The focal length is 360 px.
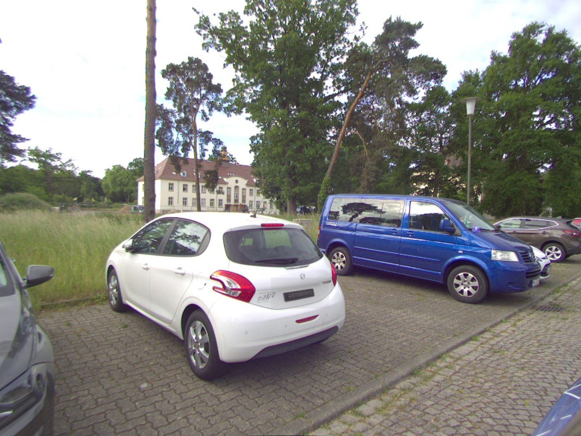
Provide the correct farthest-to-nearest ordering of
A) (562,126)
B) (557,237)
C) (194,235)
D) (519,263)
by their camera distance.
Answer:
(562,126)
(557,237)
(519,263)
(194,235)

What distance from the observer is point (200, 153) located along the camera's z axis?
51.0 metres

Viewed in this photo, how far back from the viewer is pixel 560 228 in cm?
1300

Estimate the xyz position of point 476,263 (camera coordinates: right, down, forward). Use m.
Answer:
(3.55, 0.83, 6.92)

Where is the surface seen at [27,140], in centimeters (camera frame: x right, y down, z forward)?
(-2819, -805, 3821)

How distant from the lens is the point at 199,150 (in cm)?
5024

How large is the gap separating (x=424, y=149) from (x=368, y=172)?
1018 cm

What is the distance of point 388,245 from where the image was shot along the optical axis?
7.83 metres

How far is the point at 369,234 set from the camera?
8.20m

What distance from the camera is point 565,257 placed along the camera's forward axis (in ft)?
45.5

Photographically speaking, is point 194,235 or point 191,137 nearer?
point 194,235

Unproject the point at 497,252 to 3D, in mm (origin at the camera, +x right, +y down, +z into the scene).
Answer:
(3458, 549, 6083)

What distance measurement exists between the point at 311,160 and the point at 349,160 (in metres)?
6.10

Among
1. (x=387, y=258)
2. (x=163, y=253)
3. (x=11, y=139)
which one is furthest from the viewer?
(x=11, y=139)

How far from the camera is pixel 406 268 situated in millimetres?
7524

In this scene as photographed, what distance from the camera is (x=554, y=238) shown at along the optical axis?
43.4ft

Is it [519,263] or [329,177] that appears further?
[329,177]

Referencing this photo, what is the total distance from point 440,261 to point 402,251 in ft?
2.65

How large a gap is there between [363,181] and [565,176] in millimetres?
27892

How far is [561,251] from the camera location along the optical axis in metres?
13.0

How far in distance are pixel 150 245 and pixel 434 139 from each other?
46311 millimetres

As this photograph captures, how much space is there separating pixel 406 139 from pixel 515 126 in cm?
2064

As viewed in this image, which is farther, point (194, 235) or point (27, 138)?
point (27, 138)
